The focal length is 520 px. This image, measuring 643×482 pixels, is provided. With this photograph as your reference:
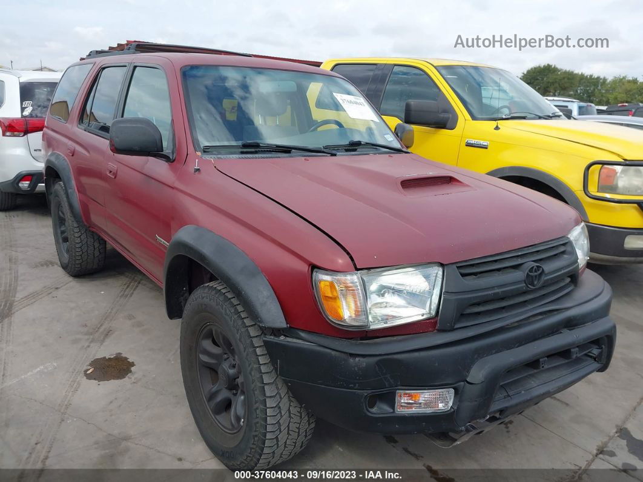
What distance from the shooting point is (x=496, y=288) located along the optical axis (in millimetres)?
1981

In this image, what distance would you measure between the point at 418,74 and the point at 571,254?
3.22 meters

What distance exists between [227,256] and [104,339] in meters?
1.83

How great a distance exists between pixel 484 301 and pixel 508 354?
0.21 meters

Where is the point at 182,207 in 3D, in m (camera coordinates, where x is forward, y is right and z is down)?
(2.56, -0.68, -0.17)

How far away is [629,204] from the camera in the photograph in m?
3.75

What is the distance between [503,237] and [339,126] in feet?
4.78

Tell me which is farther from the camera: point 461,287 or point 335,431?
point 335,431

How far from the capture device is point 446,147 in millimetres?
4762

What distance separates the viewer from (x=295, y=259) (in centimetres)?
192

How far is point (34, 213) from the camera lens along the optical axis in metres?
6.70

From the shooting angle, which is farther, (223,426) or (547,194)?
(547,194)

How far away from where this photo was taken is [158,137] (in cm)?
270

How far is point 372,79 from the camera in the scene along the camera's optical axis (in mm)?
5547

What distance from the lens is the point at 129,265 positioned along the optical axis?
496cm

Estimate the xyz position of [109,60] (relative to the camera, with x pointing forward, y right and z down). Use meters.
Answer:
(3.92, -1.58, -1.35)

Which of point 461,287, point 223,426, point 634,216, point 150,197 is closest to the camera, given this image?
point 461,287

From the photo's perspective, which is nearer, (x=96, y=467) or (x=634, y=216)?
(x=96, y=467)

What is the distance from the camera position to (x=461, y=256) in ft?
6.39

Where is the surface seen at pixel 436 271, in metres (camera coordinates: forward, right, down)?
(1.91, 0.42, 0.11)

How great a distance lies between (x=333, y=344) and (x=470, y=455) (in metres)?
1.12

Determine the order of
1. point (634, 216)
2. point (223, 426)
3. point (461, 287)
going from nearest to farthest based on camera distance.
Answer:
point (461, 287), point (223, 426), point (634, 216)

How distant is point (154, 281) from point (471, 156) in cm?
291
